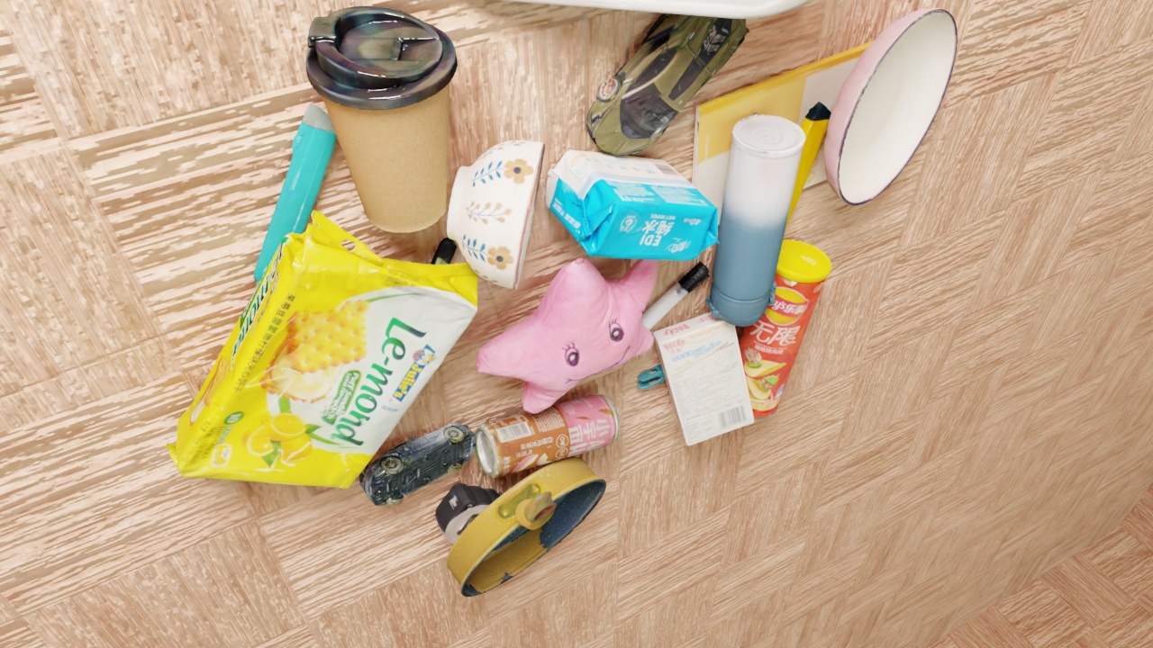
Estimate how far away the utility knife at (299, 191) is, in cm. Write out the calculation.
Edges: (319, 107), (259, 281)
True size across the view ≈ 13.2 cm
Size in the image = sqrt((319 - 259)^2 + (281 - 107)^2) = 184 px
Focal length ≈ 830 px
Distance = focal length * true size / size in the image = 830 * 13.2 / 184 = 59.5 cm
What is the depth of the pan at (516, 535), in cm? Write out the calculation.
Edges: (454, 578), (591, 470)
True size across the view ≈ 17.7 cm
Size in the image = sqrt((591 - 454)^2 + (578 - 470)^2) = 174 px
Distance = focal length * true size / size in the image = 830 * 17.7 / 174 = 84.4 cm
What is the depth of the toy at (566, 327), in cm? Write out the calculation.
Edges: (477, 370), (657, 267)
True size across the view ≈ 19.2 cm
Size in the image = sqrt((657 - 477)^2 + (370 - 267)^2) = 207 px
Distance = focal length * true size / size in the image = 830 * 19.2 / 207 = 77.0 cm
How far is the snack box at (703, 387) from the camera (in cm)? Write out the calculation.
Edges: (689, 319), (725, 433)
True size across the view ≈ 13.4 cm
Size in the image = sqrt((725 - 689)^2 + (433 - 319)^2) = 120 px
Distance = focal length * true size / size in the image = 830 * 13.4 / 120 = 92.7 cm
